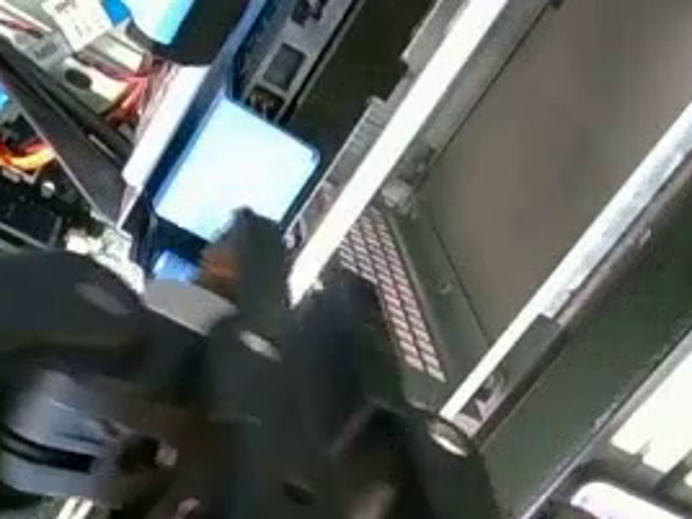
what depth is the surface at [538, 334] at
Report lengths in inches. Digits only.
8.0
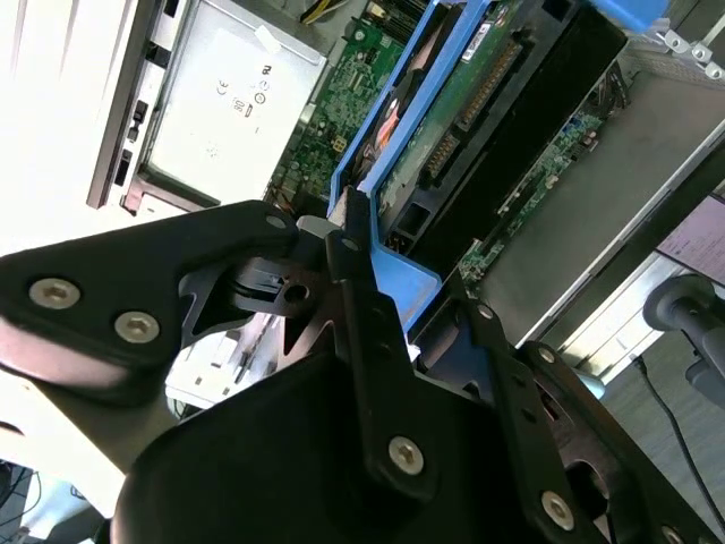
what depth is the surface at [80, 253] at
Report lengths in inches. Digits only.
2.9
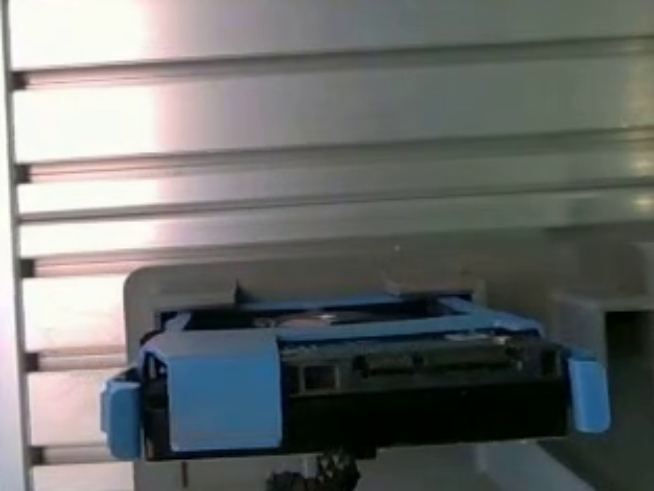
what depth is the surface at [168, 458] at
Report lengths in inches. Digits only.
7.6
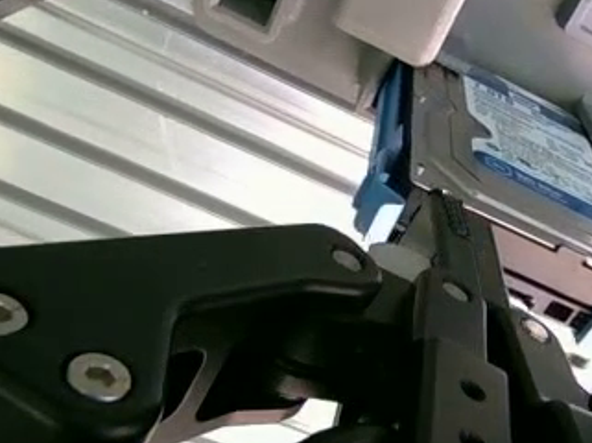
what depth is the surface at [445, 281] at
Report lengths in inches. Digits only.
4.7
